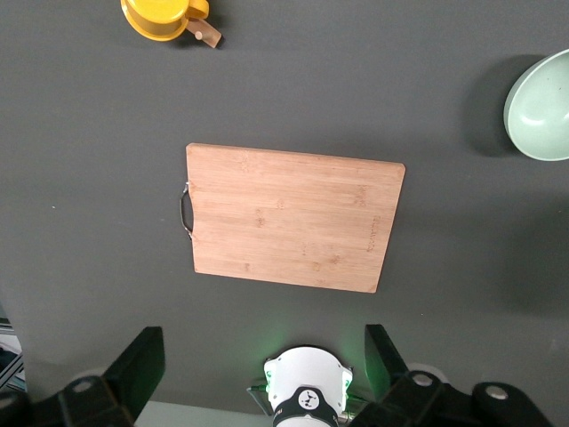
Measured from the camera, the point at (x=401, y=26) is 44 centimetres away.
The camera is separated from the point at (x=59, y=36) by 48 centimetres.
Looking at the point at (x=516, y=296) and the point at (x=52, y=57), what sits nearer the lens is the point at (x=52, y=57).
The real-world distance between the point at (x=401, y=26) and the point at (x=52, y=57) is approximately 49 centimetres.
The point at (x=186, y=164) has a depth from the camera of 55 centimetres.
